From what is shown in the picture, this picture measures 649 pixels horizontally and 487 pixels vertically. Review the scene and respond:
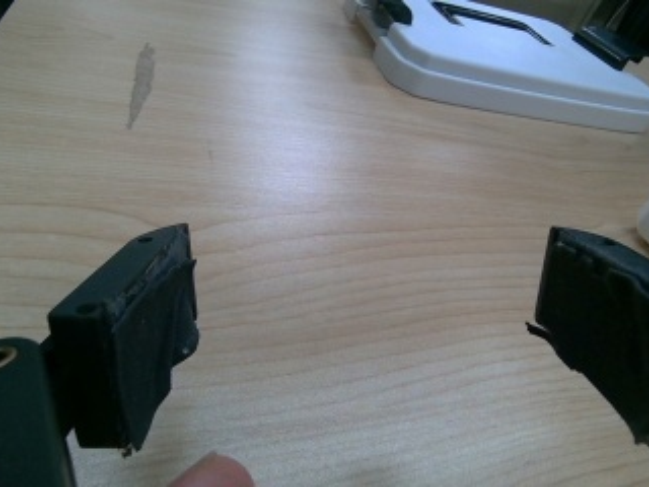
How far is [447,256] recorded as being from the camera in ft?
0.669

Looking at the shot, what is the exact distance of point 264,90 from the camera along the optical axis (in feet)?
0.895

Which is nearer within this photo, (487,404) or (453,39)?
(487,404)

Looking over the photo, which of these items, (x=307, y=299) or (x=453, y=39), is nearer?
(x=307, y=299)

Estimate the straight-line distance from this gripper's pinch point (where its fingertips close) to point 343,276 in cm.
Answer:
6.7

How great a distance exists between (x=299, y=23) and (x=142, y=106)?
19.9 centimetres

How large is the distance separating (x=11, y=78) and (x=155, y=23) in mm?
114

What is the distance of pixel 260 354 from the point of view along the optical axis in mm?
143

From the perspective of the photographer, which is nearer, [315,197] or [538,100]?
[315,197]

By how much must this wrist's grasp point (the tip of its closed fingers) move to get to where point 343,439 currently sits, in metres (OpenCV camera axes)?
(-0.004, 0.056, 0.019)

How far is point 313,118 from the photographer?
262 mm

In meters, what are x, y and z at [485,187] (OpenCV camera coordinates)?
(0.094, -0.032, 0.256)

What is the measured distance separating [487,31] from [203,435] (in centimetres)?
38.1

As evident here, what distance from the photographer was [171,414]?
12.2cm

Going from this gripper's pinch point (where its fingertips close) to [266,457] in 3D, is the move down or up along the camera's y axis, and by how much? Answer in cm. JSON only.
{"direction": "down", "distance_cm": 5.7}

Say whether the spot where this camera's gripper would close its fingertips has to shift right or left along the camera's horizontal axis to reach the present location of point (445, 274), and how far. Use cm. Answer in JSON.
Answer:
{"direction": "right", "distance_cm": 4.4}

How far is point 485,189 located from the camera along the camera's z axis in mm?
255

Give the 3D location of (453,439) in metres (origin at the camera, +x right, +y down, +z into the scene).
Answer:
(0.041, 0.062, 0.139)

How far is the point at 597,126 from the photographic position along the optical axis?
360 millimetres

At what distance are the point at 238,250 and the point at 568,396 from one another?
0.449 ft

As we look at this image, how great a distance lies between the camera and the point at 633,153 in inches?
13.78

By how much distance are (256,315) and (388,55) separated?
241 millimetres

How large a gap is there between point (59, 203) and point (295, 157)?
0.111 meters

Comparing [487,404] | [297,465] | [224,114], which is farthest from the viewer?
[224,114]

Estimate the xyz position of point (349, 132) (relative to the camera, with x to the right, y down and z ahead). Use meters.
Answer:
(0.015, -0.065, 0.260)

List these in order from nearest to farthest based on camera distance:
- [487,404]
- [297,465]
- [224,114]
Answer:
[297,465]
[487,404]
[224,114]

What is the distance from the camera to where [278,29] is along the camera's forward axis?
352mm
